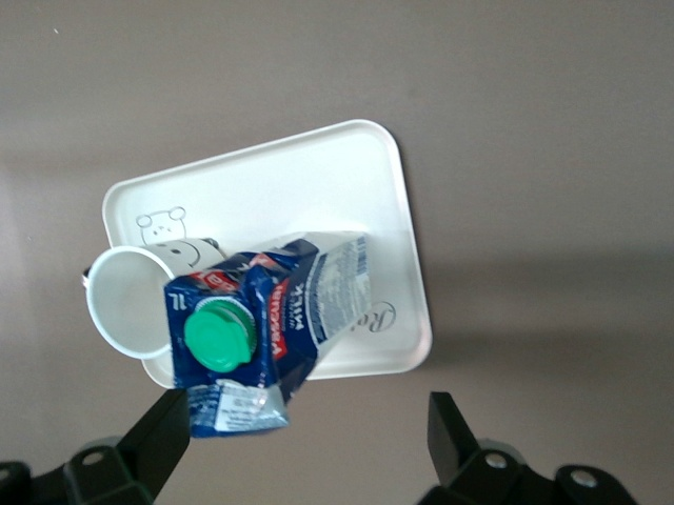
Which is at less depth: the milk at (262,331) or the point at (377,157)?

The nearer one is the milk at (262,331).

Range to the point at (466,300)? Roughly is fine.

Around 35 cm.

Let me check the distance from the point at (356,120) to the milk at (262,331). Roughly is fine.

22 cm or so.

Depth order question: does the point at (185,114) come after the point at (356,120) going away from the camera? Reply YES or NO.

YES.

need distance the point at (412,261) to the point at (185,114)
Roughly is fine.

Looks like 26 cm.

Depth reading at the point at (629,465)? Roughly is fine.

33 cm from the camera.

